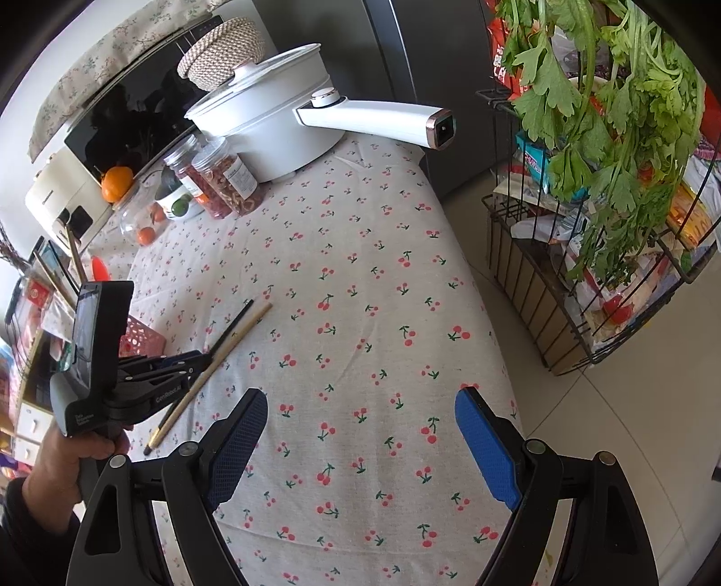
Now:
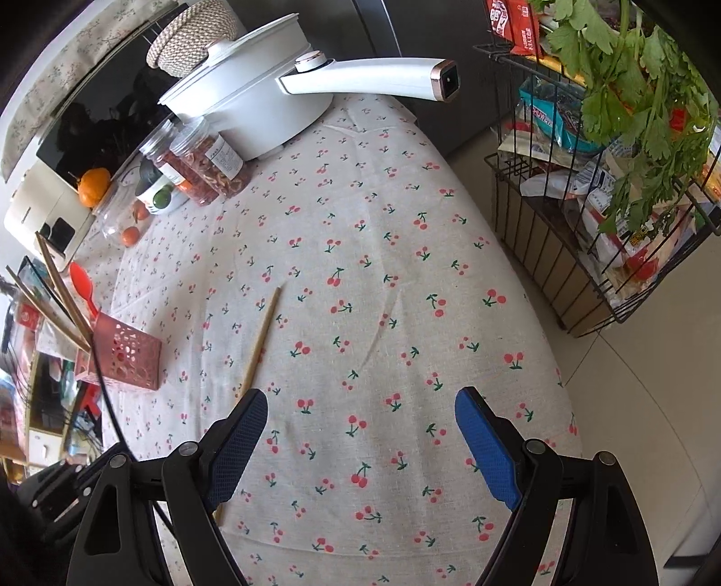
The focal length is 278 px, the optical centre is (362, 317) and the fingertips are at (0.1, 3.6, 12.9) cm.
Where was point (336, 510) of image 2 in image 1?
[301, 503]
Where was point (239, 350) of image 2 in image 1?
[236, 356]
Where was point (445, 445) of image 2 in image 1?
[400, 456]
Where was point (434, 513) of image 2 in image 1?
[384, 515]
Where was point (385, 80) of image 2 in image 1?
[387, 124]
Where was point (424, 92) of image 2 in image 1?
[419, 139]
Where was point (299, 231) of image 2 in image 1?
[300, 257]
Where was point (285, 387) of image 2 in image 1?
[271, 392]
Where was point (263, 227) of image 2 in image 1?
[269, 248]
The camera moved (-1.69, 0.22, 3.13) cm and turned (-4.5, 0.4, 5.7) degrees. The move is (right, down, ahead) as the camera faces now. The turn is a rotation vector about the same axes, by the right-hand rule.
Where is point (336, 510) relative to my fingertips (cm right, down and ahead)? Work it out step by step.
In image 1: (301, 503)
Lens distortion: too large to triangulate
Depth by eye ≈ 15.5 cm
Right of the camera ≈ -1.8 cm
Down from the camera ≈ 13.1 cm
From the fingertips = (right, down, depth) − fingertips = (-1.8, 13.1, 15.5) − (0.1, 3.6, 12.9) = (-1.9, 9.5, 2.6) cm
Would the fingertips close on that exact spot? no
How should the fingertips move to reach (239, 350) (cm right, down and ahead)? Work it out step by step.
In image 1: (236, 356)
Lens distortion: small
With the camera's turn undone = (236, 356) rotated by (4.5, -0.4, -5.7) degrees = (238, 346)
Parallax in y = 346 − 350 = -4 px, too small to triangulate
Depth by eye ≈ 23.1 cm
Right of the camera ≈ -11.1 cm
Down from the camera ≈ 3.0 cm
From the fingertips = (right, down, depth) − fingertips = (-11.1, 3.0, 23.1) − (0.1, 3.6, 12.9) = (-11.2, -0.6, 10.2) cm
Would the fingertips close on that exact spot? no
